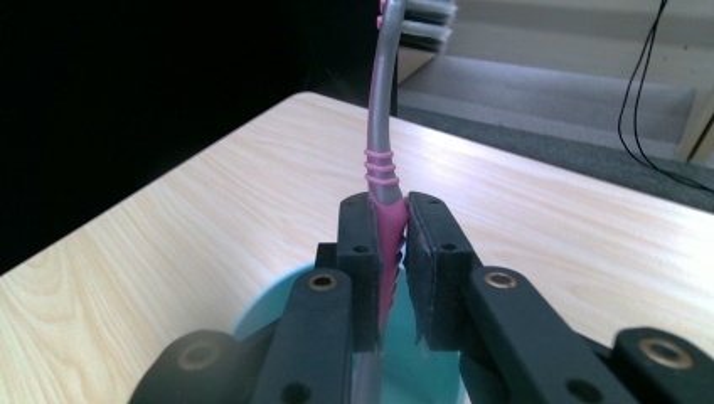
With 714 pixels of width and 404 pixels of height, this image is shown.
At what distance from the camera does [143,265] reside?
0.314m

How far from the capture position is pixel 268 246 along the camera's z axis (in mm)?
304

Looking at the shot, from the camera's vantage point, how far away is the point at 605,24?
1.043 metres

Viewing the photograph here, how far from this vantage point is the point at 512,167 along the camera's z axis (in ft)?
1.059

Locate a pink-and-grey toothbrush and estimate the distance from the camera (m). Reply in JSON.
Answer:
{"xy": [384, 192], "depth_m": 0.094}

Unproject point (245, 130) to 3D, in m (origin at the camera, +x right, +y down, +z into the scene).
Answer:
(-0.139, -0.088, 0.456)

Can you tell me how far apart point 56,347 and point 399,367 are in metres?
0.256

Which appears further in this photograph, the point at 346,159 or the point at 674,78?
the point at 674,78

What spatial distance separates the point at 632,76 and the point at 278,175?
1.163 meters

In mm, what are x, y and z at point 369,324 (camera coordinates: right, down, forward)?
(3, 27, 80)

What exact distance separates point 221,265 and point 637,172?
131.9 cm

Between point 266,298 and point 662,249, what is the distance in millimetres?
256

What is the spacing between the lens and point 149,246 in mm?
330

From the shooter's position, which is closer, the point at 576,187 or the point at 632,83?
the point at 576,187

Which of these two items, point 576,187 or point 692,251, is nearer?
point 692,251

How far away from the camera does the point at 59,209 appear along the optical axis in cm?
78.0

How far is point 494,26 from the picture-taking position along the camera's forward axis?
48.86 inches

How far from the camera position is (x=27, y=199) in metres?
0.730
